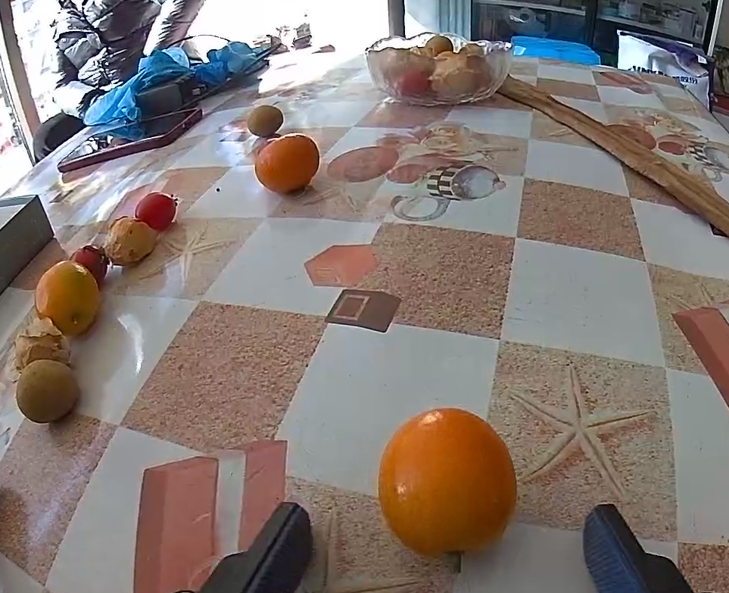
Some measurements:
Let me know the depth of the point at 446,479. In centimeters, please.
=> 9.2 centimeters
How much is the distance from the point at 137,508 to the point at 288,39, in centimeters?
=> 129.3 centimeters
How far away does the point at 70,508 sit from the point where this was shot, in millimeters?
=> 127 millimeters
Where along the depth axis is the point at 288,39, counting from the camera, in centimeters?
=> 114.6 centimeters
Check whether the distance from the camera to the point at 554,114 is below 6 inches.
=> No
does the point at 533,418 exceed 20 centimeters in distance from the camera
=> No
